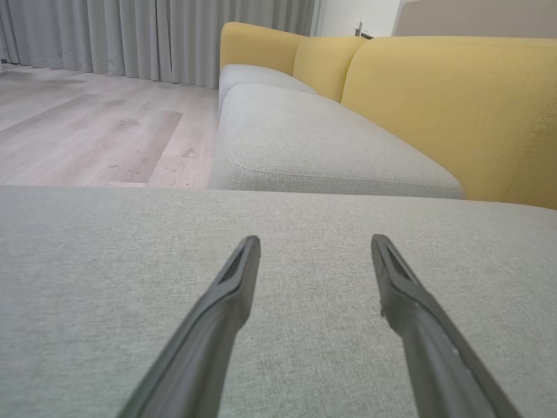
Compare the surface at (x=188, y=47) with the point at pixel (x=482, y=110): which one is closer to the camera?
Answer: point at pixel (x=482, y=110)
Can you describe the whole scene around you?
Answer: I'm looking along a light grey upholstered sofa with a curved yellow back, and my two dark gripper fingers are open over the nearest cushion. To the left is a pale wood-look floor, with long grey curtains hanging at the far side of the room. Nothing is held between my fingers.
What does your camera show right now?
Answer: My camera shows my two dark gripper fingers over the light grey cushioned seat of a sofa with a yellow back.
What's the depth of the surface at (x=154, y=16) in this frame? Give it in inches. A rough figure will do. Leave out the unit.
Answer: 116
